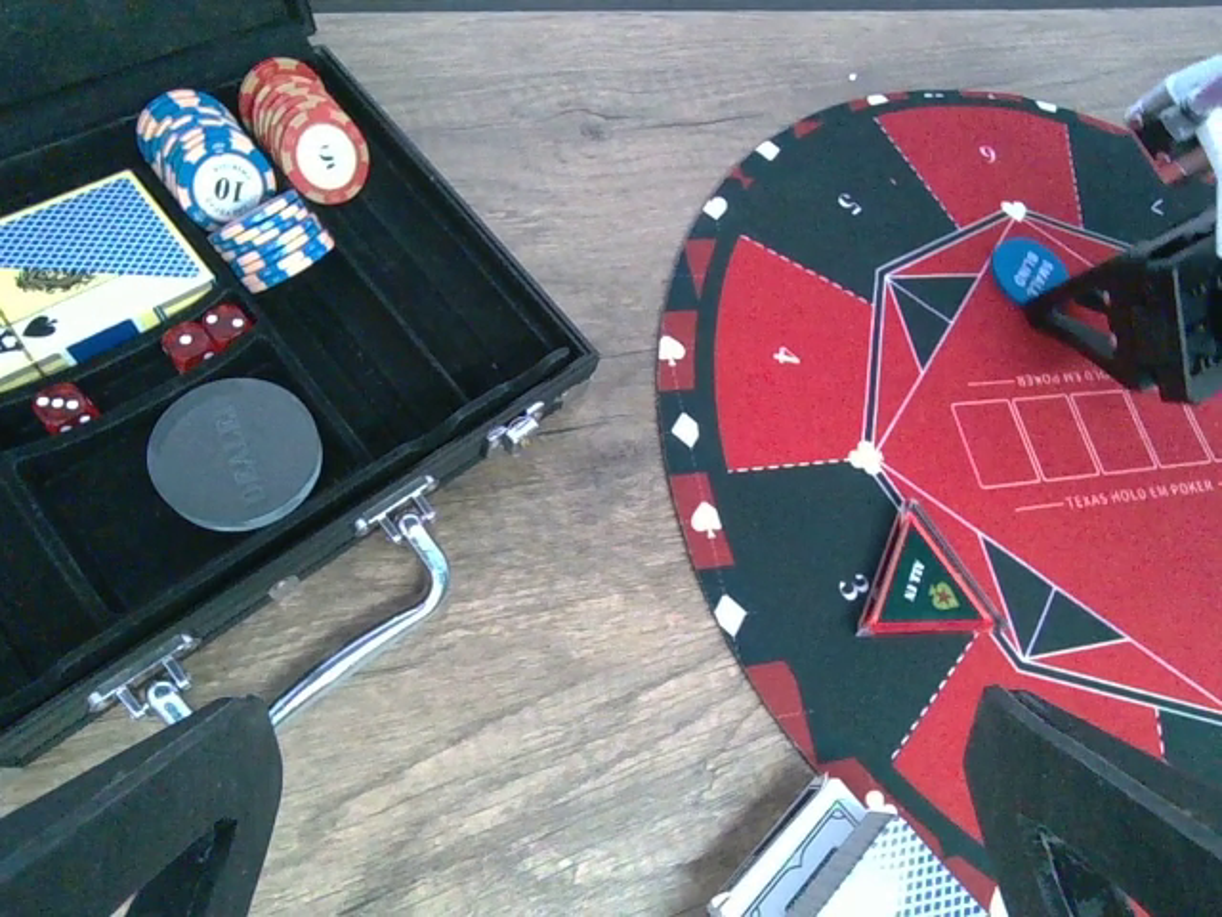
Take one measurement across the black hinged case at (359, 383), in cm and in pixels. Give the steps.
Real size ≈ 19.0 cm
Endpoints: (77, 383), (579, 383)
Size in the image = 579 − 77 = 502 px
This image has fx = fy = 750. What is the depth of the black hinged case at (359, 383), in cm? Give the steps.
Depth = focal length × real size / size in the image = 750 × 19.0 / 502 = 28.4 cm
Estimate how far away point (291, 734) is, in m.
0.26
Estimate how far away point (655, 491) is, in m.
0.33
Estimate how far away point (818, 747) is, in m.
0.29
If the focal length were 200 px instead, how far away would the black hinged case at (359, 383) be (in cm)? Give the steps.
Depth = focal length × real size / size in the image = 200 × 19.0 / 502 = 7.6 cm
